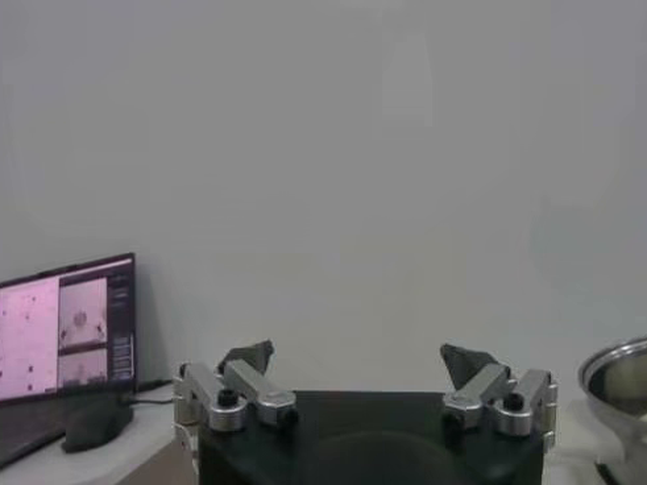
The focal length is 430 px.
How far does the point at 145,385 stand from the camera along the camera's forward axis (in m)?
0.829

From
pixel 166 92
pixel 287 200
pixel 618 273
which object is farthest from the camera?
pixel 166 92

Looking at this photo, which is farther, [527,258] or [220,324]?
[220,324]

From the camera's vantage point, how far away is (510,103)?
641 mm

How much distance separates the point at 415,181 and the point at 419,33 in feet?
0.772

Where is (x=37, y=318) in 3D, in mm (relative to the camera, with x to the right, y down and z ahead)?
(-579, 153, 895)

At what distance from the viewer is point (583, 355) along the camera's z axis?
615 mm

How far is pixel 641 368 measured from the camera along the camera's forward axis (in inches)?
16.87

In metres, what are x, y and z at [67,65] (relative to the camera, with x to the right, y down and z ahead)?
(-0.528, -0.366, 0.913)

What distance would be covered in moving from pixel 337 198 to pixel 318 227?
0.198 ft

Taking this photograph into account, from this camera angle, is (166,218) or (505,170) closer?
(505,170)

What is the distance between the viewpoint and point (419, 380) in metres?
0.689

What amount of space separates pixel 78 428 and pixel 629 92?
866mm

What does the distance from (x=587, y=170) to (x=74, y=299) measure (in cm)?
93.6

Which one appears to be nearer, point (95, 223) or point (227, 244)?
point (227, 244)

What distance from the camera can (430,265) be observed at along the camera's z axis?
686 mm

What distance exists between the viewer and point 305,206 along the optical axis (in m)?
0.756

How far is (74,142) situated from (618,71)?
98.9 cm

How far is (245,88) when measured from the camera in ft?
2.592

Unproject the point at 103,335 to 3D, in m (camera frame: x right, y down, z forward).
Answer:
(-0.414, 0.175, 0.829)

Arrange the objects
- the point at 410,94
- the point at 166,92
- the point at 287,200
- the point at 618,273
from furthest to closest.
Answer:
the point at 166,92 → the point at 287,200 → the point at 410,94 → the point at 618,273

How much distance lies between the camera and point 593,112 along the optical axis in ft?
1.985

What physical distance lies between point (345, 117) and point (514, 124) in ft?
0.877
